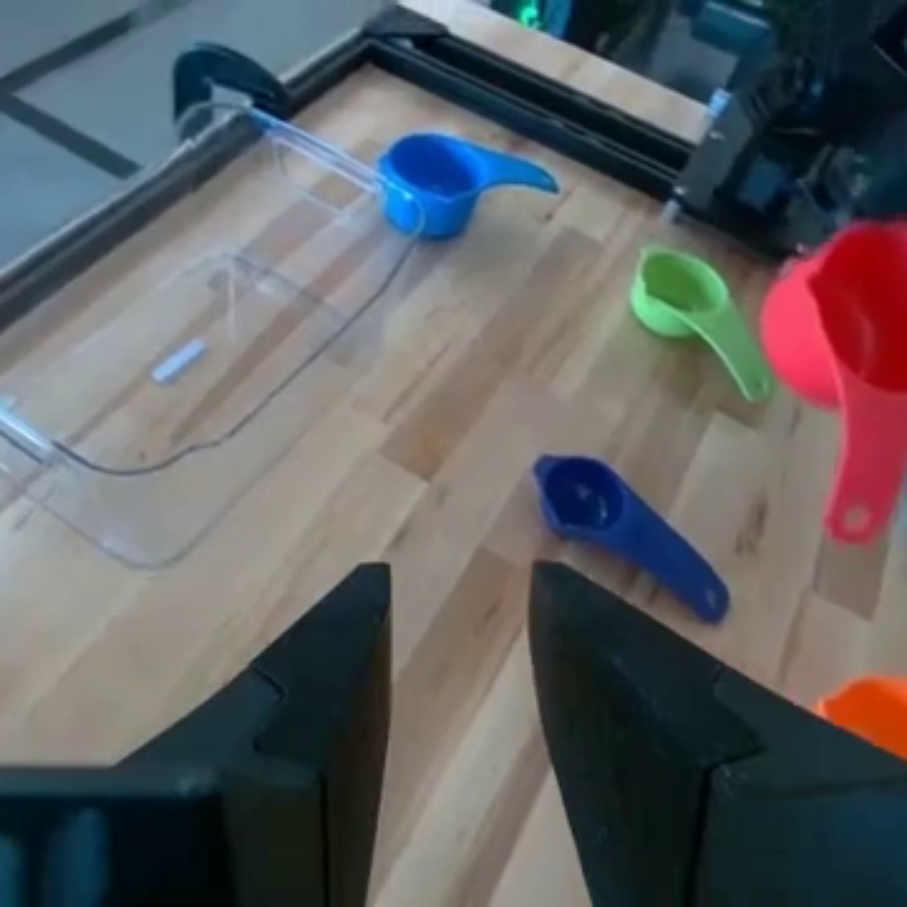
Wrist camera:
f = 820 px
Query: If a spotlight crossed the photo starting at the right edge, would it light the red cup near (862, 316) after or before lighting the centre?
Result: before
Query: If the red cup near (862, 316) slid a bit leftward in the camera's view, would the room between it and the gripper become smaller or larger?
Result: smaller
